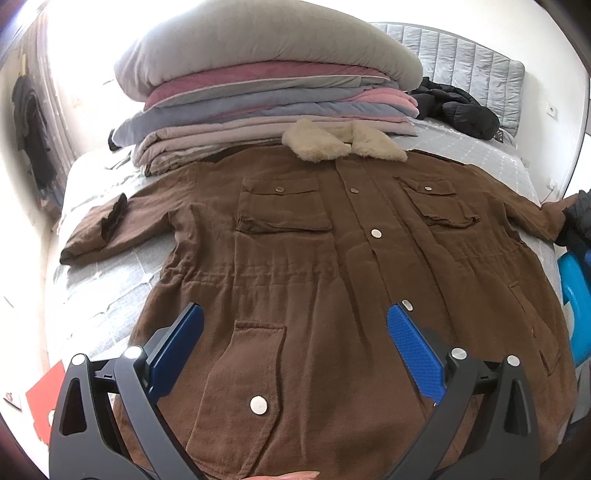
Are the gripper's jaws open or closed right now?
Open
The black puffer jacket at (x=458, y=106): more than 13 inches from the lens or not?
Yep
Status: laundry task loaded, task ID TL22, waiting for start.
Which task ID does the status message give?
The task ID is TL22.
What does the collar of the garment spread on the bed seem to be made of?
Fluffy fleece or faux fur
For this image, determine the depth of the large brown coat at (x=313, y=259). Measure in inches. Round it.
Somewhere near 10 inches.
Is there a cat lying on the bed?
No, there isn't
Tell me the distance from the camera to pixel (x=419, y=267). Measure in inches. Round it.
Maybe 10 inches.
